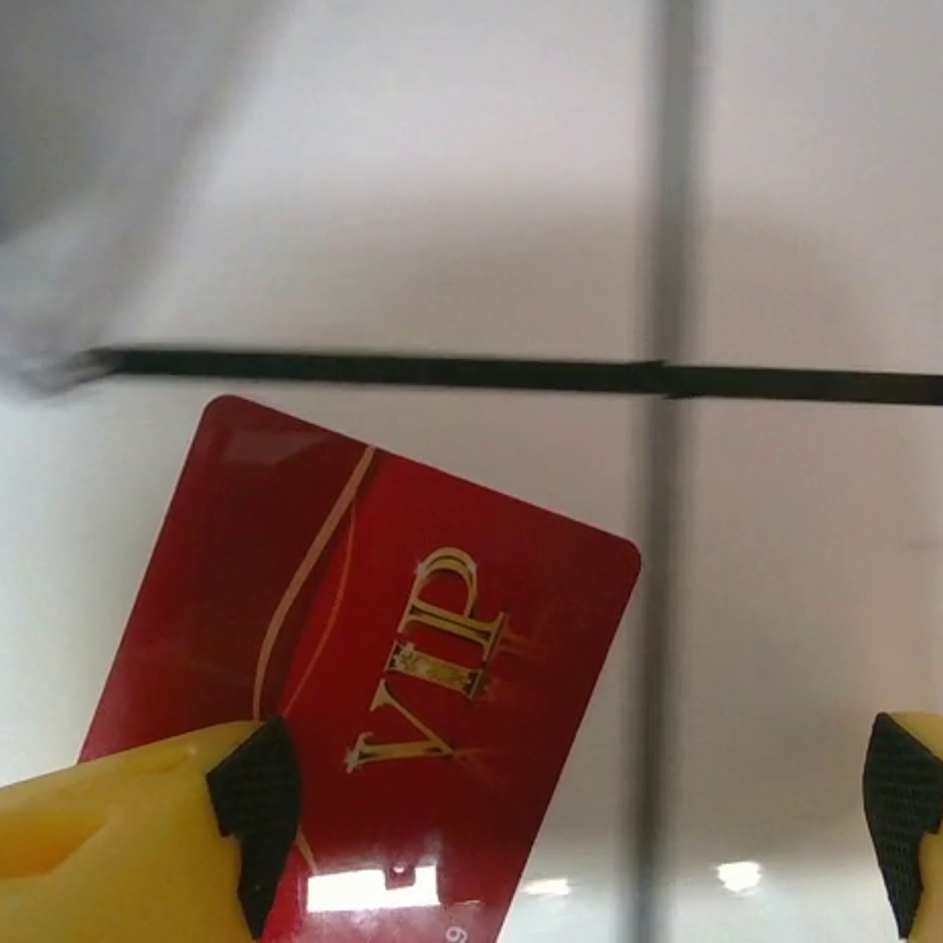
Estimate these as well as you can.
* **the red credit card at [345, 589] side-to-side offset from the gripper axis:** left by 0.027 m
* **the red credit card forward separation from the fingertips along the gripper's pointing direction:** 0.010 m
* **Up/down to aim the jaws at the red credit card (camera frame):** up
